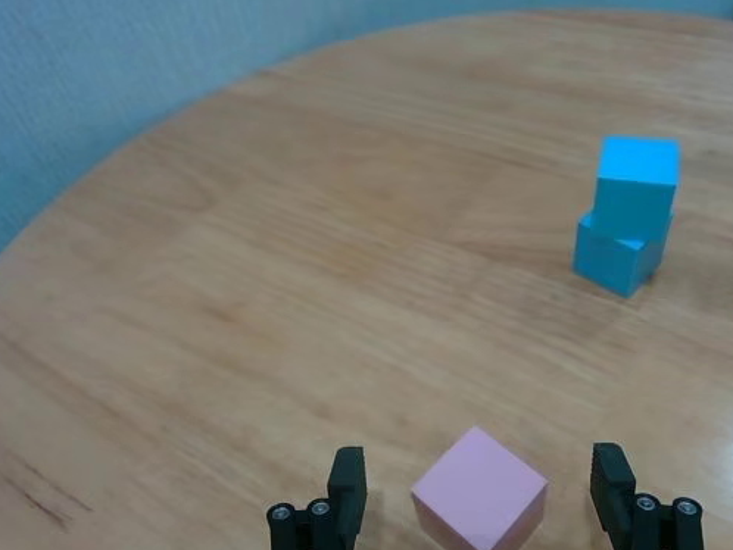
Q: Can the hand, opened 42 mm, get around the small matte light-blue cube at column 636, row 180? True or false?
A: true
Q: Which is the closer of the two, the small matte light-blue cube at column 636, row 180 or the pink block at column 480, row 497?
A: the pink block
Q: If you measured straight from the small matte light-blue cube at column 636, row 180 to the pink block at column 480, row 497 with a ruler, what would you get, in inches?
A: 5.2 in
